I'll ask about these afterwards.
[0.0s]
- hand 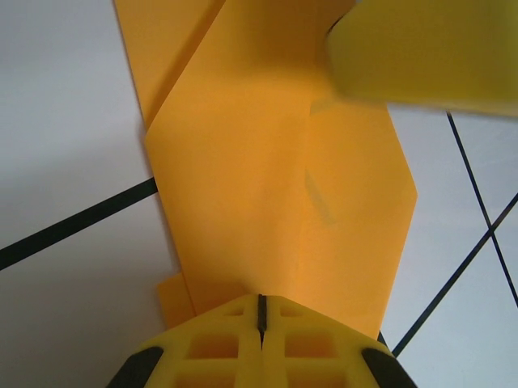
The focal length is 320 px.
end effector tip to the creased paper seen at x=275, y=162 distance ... 47 millimeters
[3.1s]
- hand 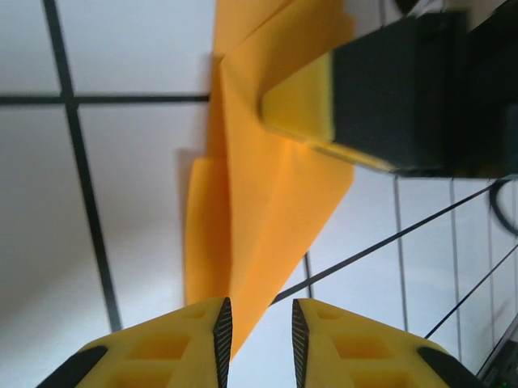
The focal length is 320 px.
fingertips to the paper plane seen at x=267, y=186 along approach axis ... 72 millimeters
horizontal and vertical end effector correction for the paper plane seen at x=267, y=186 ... Right: 3 millimeters, then up: 7 millimeters
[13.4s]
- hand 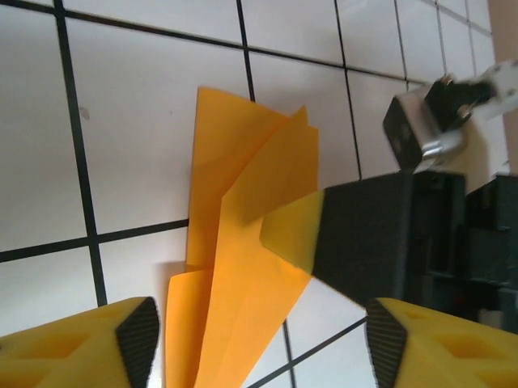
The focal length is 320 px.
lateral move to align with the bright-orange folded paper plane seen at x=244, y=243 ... Left: 10 millimeters
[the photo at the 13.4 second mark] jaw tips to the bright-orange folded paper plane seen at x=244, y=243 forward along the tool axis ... 83 millimeters
